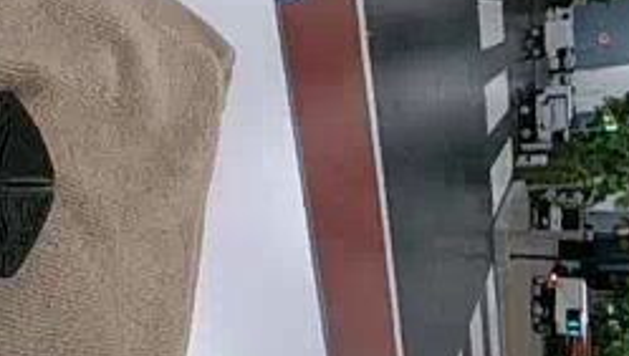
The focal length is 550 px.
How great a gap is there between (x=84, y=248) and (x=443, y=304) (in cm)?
431.6

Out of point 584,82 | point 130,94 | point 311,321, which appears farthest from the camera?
point 584,82

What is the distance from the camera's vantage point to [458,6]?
205.39 inches

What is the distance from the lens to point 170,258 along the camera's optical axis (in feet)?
0.841

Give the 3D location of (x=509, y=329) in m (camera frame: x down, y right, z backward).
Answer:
(1.807, 2.264, -6.861)

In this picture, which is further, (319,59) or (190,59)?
(319,59)

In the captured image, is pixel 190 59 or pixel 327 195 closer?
pixel 190 59

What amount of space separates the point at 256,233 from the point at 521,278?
26.416ft

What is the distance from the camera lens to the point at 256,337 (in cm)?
33.0

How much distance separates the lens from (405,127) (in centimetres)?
359.9

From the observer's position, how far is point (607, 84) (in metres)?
11.777

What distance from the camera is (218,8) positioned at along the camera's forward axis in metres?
0.302

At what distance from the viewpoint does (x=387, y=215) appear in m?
3.241

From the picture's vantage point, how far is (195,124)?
0.896ft

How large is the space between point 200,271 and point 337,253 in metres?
2.399

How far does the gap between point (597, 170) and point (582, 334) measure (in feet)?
7.838

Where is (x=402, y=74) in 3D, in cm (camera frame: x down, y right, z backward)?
(-65.7, 54.1, -360.8)

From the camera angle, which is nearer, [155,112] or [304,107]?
[155,112]

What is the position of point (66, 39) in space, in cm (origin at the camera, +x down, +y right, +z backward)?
(-5.6, -9.9, -20.7)

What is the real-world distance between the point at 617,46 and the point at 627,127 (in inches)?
135.96

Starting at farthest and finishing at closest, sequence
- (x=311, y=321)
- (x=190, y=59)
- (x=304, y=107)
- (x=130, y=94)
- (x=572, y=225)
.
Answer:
1. (x=572, y=225)
2. (x=304, y=107)
3. (x=311, y=321)
4. (x=190, y=59)
5. (x=130, y=94)

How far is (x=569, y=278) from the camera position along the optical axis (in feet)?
28.696

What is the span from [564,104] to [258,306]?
9.449 m
